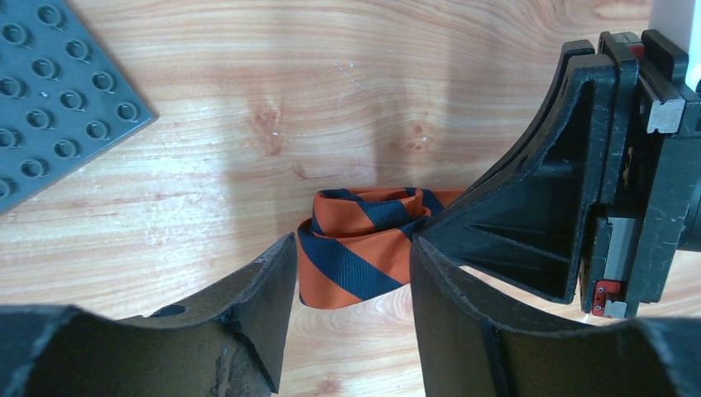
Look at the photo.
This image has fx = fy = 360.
Which way is the grey studded baseplate near (73, 109), left or right of the gripper jaws?

The answer is left.

Along the viewing direction, how far away is the grey studded baseplate near (73, 109) (cm)?

16.1 cm or so.

